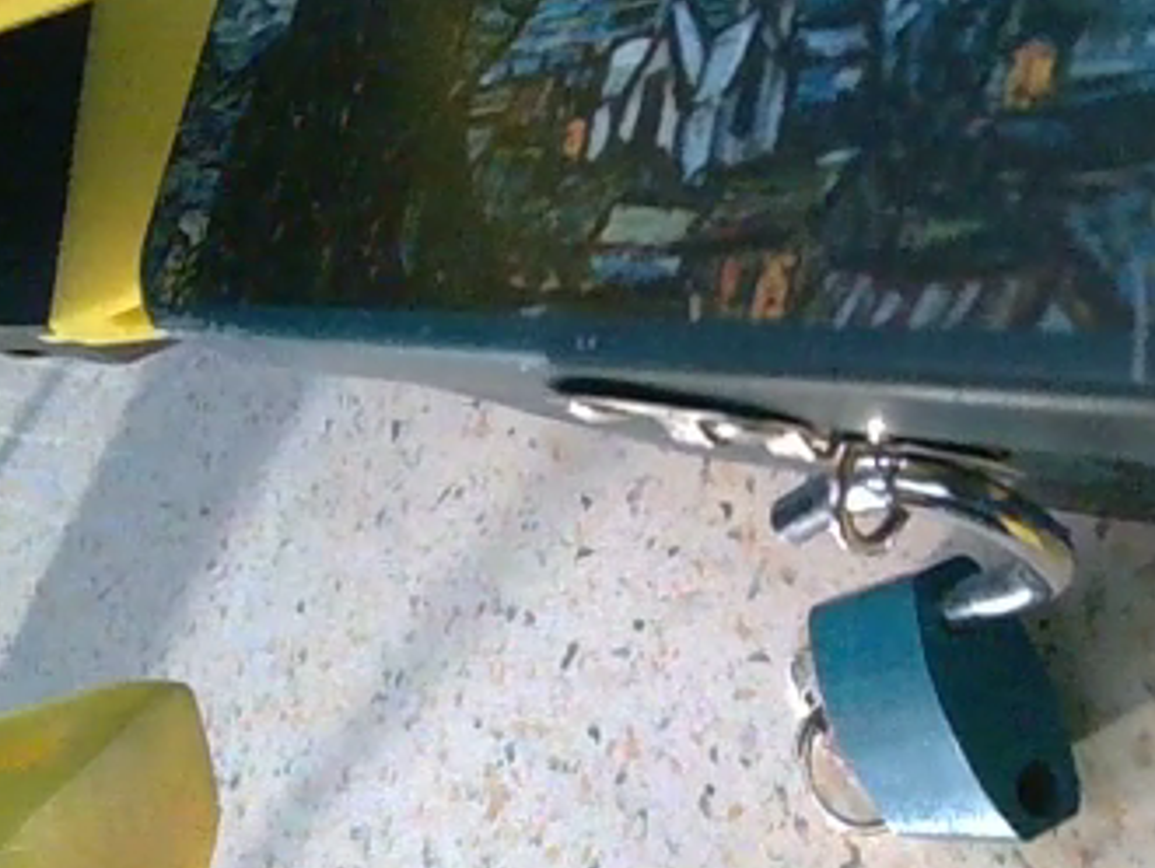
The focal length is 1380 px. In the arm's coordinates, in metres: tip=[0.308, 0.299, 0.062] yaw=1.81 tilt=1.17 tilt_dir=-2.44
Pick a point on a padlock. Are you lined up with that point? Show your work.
Padlock: at (943, 712)
Going straight down, the gripper lands at: (1151, 812)
Error right in the picture ≈ -0.008 m
Error up in the picture ≈ 0.007 m
Picture right, in the arm's axes = (cos(yaw), sin(yaw)) = (cos(1.81), sin(1.81)) = (-0.237, 0.972)
Picture up, in the arm's axes = (-sin(yaw), cos(yaw)) = (-0.972, -0.237)
Move = error right × picture right + error up × picture up = -0.008 × (-0.237, 0.972) + 0.007 × (-0.972, -0.237) = (-0.005, -0.009) m
New position = tip + move = (0.308, 0.299) + (-0.005, -0.009) = (0.303, 0.290) m
Length of the move = √((-0.005)² + (-0.009)²) = 0.010 m
Lined up (within 0.02 m)? 0.010 < 0.02, so yes
